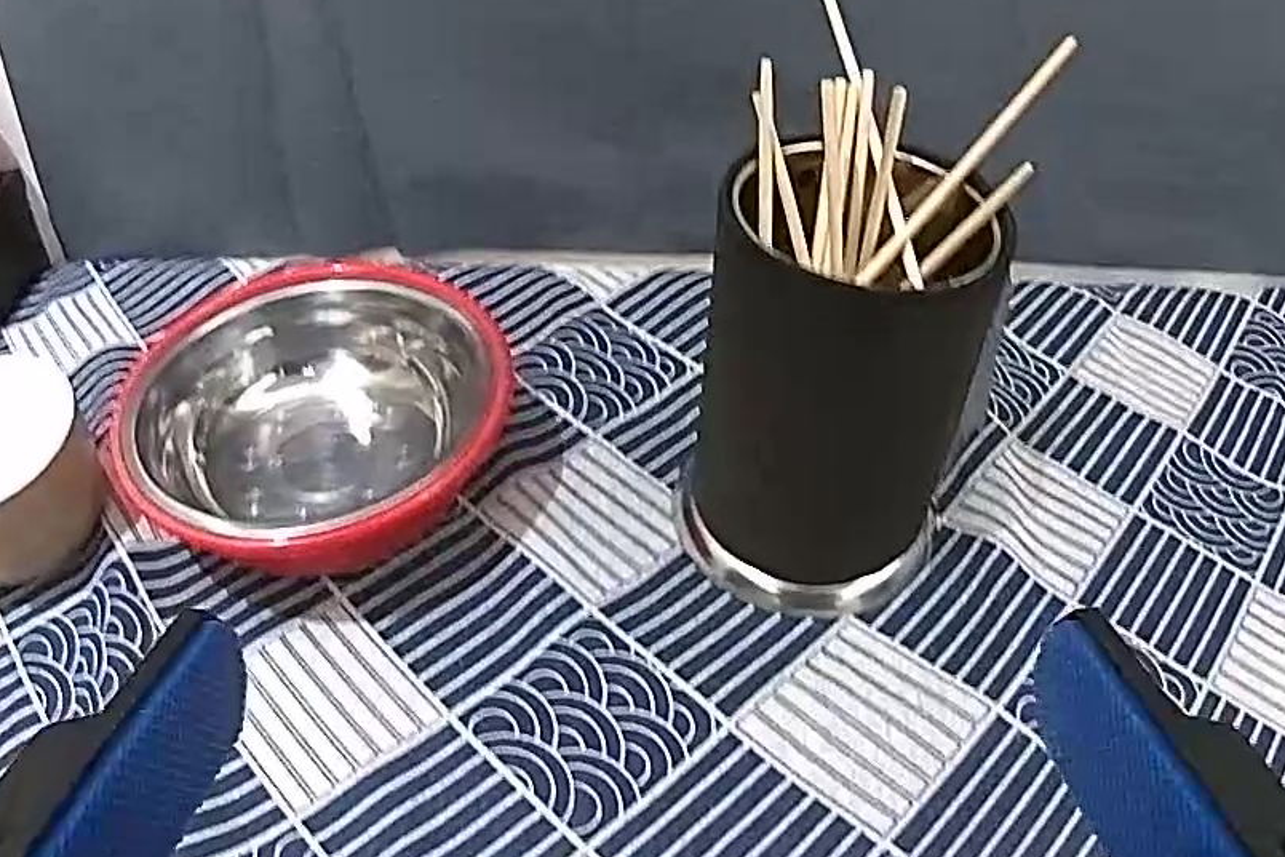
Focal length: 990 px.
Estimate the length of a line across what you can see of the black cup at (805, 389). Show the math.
Real span ~ 9.9 cm
Endpoints: (704, 367), (958, 424)
Apparent span = sqrt((958 - 704)**2 + (424 - 367)**2) = 260 px
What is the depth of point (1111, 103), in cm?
50.2
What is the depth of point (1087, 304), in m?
0.564
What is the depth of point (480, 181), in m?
0.547
